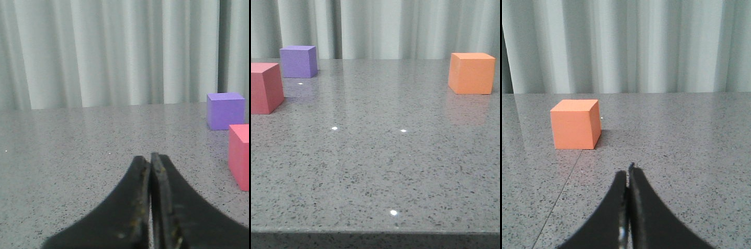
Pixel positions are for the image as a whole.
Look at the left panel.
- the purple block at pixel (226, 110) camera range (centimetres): 47.8
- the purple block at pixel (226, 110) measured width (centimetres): 6.8
